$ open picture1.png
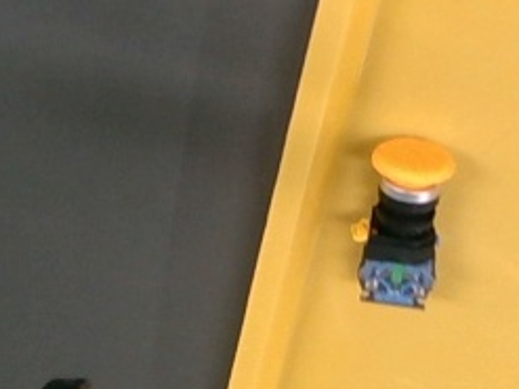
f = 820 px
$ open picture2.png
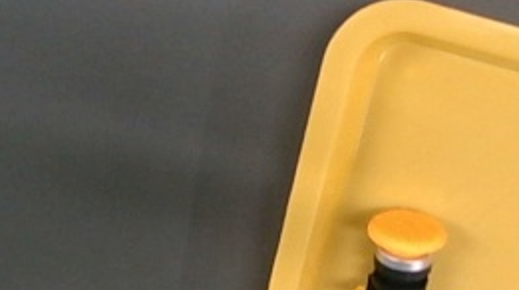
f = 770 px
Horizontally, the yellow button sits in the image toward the right.
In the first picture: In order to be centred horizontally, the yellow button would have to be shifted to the left.
